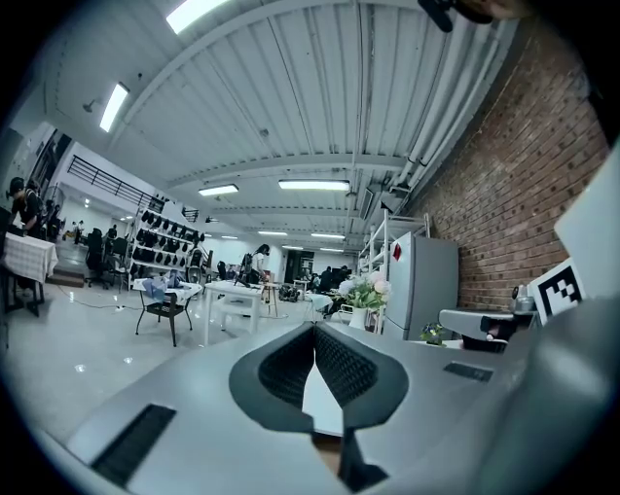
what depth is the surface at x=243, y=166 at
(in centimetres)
About 235.8 centimetres.
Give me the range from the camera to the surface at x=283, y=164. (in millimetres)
About 2168 millimetres.
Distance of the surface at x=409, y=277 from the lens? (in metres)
About 1.081 metres.
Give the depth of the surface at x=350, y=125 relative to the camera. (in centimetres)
About 149.3 centimetres.
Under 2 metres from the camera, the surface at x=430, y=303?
Yep.
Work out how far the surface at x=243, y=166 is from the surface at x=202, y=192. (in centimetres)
About 133.1 centimetres.
